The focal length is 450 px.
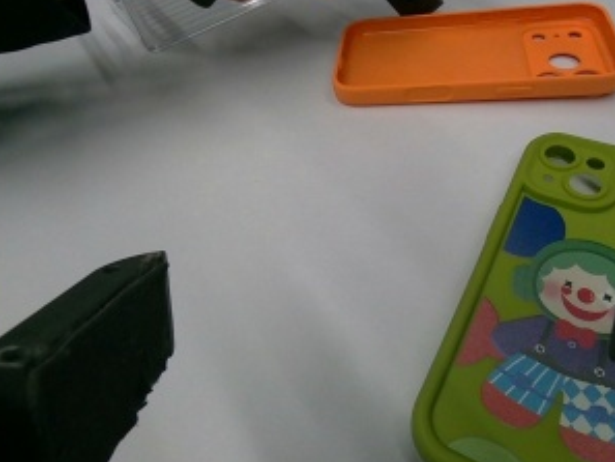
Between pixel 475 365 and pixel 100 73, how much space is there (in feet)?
1.001

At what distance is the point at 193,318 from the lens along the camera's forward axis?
0.186 meters

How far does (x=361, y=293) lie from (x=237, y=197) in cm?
8.2

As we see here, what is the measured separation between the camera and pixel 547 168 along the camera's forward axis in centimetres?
18.3

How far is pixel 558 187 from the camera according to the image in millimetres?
176

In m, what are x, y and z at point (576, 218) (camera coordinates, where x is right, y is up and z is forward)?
(0.105, 0.005, 0.166)

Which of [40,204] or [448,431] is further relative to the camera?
[40,204]

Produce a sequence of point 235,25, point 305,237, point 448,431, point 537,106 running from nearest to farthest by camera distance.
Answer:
1. point 448,431
2. point 305,237
3. point 537,106
4. point 235,25

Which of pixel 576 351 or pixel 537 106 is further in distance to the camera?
pixel 537 106

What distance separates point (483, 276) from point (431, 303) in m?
0.022

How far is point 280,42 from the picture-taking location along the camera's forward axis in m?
0.304

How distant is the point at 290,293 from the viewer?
18.4cm

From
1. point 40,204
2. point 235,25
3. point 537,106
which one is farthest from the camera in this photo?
point 235,25

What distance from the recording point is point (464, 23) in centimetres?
27.1

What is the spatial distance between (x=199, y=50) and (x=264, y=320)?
217 millimetres

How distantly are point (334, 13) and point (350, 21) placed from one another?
20 mm

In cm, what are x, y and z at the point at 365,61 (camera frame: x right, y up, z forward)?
(3.6, 10.3, 27.1)

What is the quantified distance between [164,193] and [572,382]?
0.196m

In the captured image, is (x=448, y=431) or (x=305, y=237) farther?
(x=305, y=237)

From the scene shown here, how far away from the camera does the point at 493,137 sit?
215 mm

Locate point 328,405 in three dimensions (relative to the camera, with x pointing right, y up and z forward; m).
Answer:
(0.007, -0.060, 0.154)

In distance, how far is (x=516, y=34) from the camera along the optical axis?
0.261 meters

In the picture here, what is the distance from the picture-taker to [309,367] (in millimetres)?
163
